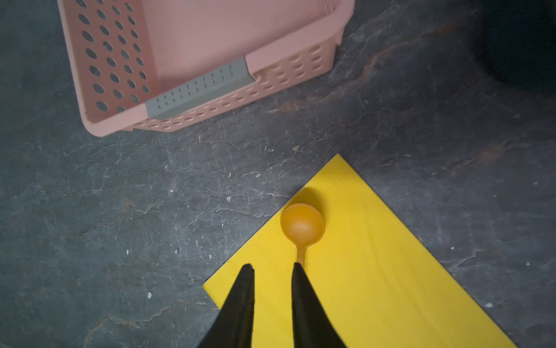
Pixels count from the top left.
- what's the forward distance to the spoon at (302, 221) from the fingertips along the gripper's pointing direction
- It's 0.074 meters.
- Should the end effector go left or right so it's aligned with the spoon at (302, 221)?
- The answer is right.
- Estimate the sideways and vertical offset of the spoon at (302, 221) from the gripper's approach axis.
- Move 0.028 meters right and 0.033 meters down.
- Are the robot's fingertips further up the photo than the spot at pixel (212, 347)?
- Yes.
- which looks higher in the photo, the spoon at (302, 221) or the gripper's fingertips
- The spoon at (302, 221) is higher in the photo.
